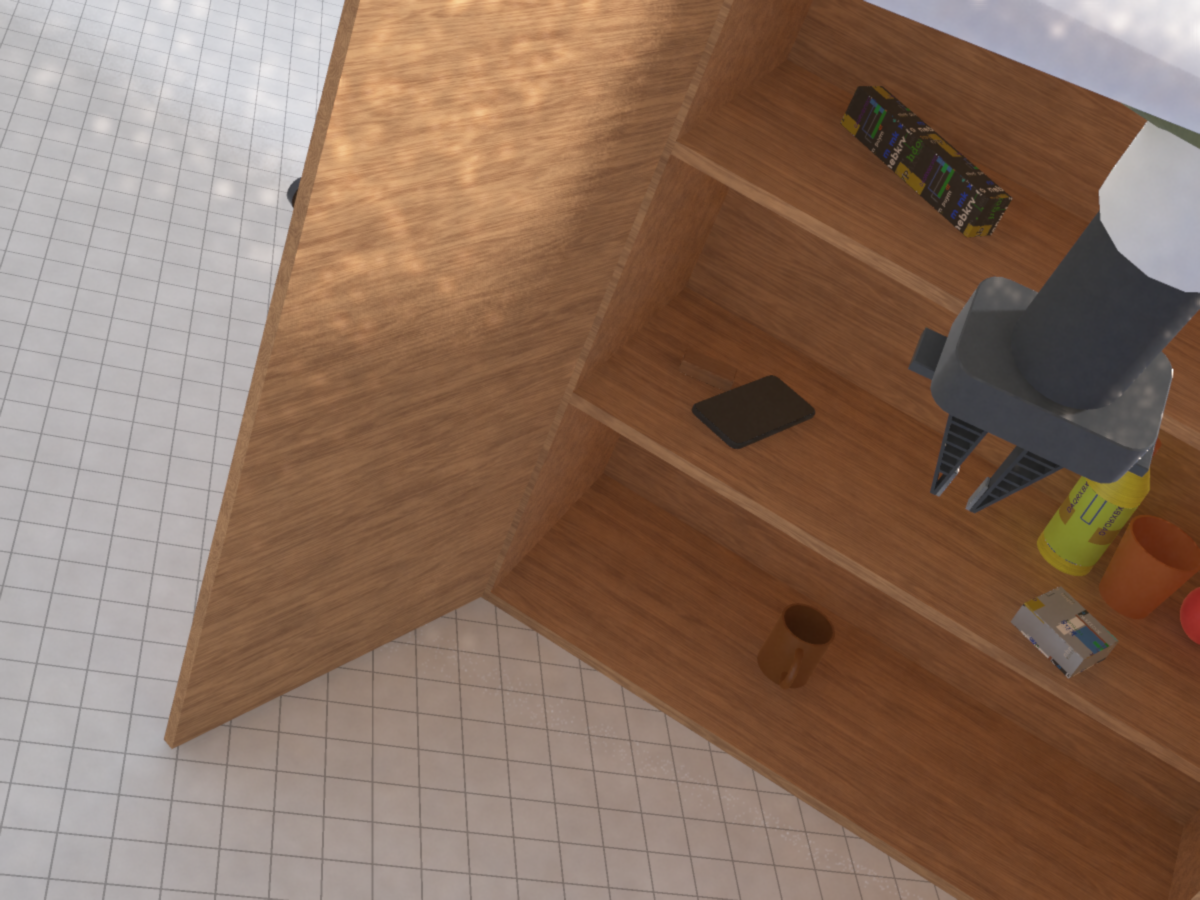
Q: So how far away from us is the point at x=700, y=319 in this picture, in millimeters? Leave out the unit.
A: 1796
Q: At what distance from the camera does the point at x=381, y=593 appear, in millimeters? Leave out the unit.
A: 1603
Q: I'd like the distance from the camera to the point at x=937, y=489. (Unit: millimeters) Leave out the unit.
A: 632
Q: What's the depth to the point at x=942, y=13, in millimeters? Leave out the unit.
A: 265
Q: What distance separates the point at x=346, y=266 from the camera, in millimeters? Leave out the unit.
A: 1196
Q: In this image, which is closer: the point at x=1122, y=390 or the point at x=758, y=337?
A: point at x=1122, y=390
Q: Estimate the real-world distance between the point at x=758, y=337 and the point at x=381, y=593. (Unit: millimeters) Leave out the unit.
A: 540
